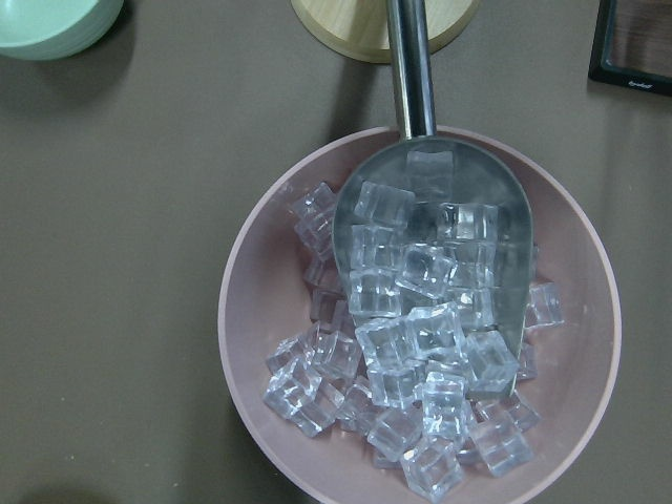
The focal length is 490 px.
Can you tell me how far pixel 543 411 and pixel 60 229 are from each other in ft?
1.100

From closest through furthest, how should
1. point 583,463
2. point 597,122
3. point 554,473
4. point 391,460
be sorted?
point 554,473
point 391,460
point 583,463
point 597,122

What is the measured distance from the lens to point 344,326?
0.933 ft

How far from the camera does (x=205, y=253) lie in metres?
0.341

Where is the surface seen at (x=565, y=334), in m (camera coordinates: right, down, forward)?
(0.127, 0.047, 0.271)

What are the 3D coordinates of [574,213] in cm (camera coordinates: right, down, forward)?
(11.9, -1.8, 24.4)

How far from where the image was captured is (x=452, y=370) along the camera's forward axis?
243mm

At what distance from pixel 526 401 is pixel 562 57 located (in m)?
0.248

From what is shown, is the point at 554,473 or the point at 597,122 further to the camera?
the point at 597,122

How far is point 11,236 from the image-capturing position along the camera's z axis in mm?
345

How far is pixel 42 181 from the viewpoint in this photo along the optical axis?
0.349m

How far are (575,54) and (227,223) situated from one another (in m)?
0.281

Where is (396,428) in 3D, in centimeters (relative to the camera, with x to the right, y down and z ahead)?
(3.1, 9.2, 25.1)

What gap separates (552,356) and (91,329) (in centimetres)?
29.9

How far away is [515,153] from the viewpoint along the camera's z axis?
24.7 centimetres

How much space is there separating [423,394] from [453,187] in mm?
106

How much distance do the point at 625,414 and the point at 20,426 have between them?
1.336ft

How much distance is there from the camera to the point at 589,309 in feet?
0.835

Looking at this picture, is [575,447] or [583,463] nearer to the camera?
[575,447]

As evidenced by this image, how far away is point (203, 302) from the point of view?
1.105 feet

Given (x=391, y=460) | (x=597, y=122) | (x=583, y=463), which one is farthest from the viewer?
(x=597, y=122)

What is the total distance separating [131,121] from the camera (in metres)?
0.353

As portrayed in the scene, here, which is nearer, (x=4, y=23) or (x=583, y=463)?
(x=583, y=463)
